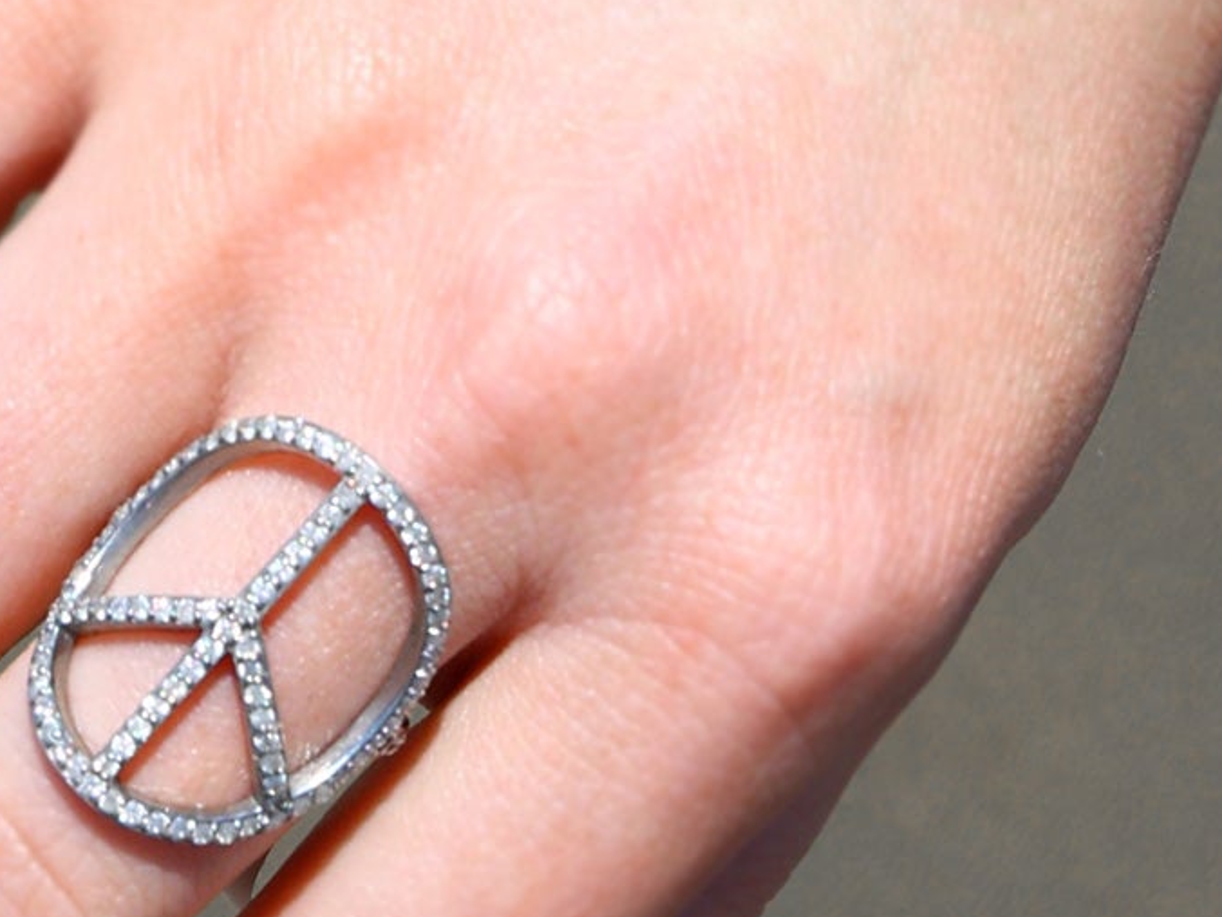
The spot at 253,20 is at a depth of 27.8 cm.
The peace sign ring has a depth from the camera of 26.9 cm.
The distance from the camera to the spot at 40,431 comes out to 27.4 cm.
